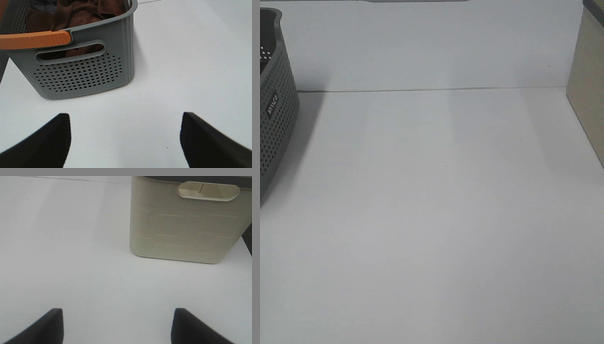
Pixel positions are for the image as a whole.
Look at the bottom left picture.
After going 20 inches forward, am I still short of the bin @ (185, 222)? Return JSON. Answer: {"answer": false}
distance left right from fingers to the bin @ (185, 222) (inches)? Return JSON. Use signs: + is left. Answer: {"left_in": -4.9}
Report the bin @ (185, 222)'s offset above or below the gripper's aim line in the gripper frame. I need it in inches. Return JSON. Count up as positive. Answer: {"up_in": 0.6}
